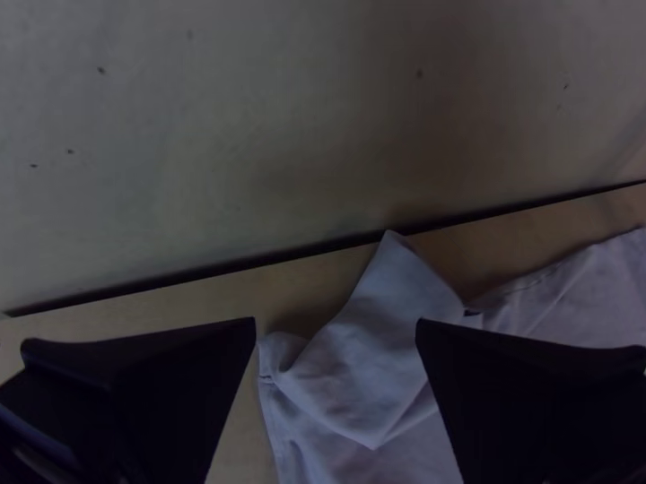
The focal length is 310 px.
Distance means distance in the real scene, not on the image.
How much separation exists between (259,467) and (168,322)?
12.9cm

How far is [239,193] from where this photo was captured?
0.197 m

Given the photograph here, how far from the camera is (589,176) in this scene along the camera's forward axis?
1.016ft

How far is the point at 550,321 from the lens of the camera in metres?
0.234

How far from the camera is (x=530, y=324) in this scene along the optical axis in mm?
229

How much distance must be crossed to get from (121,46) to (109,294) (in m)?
0.239

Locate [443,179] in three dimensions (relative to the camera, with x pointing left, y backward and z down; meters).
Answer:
(-0.100, -0.241, -0.052)

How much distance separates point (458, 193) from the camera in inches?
10.42

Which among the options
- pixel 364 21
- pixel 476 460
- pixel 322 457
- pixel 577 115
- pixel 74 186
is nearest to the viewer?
pixel 476 460

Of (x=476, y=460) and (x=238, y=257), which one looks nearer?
(x=476, y=460)

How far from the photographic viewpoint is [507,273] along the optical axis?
0.857 ft

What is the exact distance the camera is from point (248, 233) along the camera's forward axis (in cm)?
23.6

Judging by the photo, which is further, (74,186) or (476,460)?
(74,186)

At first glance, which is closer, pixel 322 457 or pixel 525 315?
pixel 322 457

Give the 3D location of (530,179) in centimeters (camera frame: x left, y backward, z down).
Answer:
(-22.4, -27.8, -6.9)

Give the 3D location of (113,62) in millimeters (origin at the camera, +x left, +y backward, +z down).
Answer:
(94, -97, -80)

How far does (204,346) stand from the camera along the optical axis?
70 millimetres

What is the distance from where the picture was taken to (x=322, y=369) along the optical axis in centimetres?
18.7

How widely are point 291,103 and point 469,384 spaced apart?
147mm

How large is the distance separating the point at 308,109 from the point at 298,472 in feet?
0.747

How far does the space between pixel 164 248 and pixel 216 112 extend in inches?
5.00

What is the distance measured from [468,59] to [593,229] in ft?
1.118

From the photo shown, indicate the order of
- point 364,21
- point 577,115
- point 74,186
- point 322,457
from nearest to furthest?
point 364,21, point 74,186, point 322,457, point 577,115
